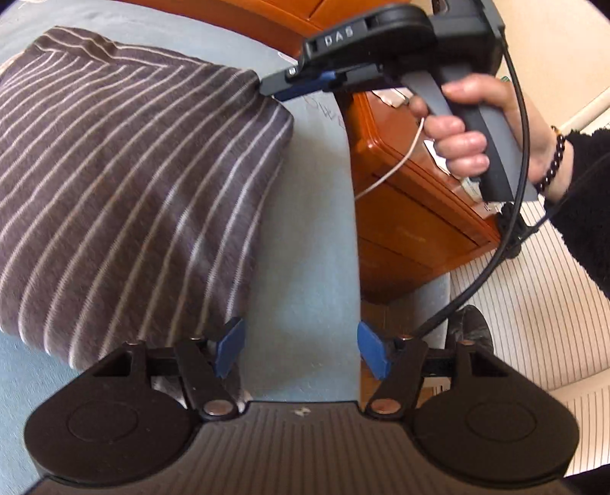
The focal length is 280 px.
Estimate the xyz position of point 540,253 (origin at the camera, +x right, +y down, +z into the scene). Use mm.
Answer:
(811, -8, 710)

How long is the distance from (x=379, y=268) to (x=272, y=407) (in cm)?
80.5

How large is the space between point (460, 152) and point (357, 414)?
162 millimetres

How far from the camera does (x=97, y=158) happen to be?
0.358 feet

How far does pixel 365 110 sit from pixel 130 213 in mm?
426

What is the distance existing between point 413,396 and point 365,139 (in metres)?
0.405

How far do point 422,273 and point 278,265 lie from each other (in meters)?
0.762

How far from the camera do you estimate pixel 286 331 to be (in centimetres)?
18.0

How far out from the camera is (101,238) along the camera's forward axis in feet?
0.328

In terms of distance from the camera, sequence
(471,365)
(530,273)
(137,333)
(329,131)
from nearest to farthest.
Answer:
1. (471,365)
2. (137,333)
3. (329,131)
4. (530,273)

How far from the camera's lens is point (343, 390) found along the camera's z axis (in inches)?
7.22

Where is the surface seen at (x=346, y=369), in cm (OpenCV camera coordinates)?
(3.2, 8.2, 19.2)

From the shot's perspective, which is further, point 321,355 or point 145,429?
point 321,355

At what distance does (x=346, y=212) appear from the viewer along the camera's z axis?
0.268 m

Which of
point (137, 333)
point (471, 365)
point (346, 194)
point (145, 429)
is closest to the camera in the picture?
point (145, 429)

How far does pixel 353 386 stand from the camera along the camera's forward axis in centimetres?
19.0

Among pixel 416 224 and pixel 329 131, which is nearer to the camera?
pixel 329 131

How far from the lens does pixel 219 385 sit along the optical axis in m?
0.070

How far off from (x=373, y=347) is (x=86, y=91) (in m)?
0.226

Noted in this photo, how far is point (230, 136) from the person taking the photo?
182mm

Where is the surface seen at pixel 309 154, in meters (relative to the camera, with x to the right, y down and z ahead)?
(0.007, -0.103, 0.273)

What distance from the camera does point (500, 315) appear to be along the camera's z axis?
80.0 cm
